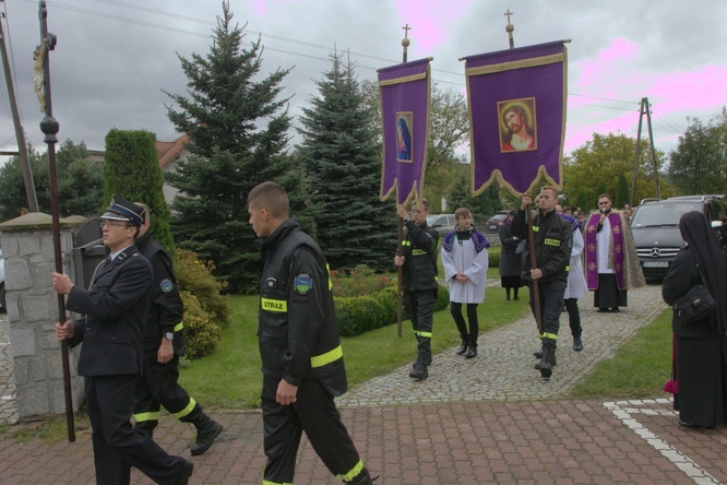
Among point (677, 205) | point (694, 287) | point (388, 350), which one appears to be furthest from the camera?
point (677, 205)

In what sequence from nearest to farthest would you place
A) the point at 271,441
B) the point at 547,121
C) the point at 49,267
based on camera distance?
the point at 271,441 → the point at 49,267 → the point at 547,121

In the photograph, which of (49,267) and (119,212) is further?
(49,267)

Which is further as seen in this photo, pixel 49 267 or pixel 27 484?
pixel 49 267

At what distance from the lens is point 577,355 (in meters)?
7.64

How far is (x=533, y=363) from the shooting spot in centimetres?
729

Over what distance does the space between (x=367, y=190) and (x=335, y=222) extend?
1428 millimetres

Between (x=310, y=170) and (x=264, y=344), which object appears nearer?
(x=264, y=344)

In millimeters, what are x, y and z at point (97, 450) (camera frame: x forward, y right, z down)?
(3739, -1719, 1345)

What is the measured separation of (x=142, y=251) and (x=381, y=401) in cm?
295

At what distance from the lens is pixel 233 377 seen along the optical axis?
270 inches

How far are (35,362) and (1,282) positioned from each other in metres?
8.99

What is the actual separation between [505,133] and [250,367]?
14.1 feet

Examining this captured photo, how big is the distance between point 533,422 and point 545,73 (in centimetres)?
387

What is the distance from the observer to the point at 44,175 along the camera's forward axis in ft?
107

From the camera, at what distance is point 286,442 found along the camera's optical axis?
3.29m

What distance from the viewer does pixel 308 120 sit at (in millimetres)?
18662

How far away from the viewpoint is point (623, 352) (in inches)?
300

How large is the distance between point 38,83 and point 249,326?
611 cm

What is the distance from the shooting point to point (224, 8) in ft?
48.4

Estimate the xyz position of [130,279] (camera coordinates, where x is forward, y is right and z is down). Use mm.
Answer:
(3648, -1468, 231)

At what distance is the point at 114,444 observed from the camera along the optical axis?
3554 mm

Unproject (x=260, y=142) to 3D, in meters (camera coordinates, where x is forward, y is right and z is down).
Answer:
(14.64, -2.61, -2.53)
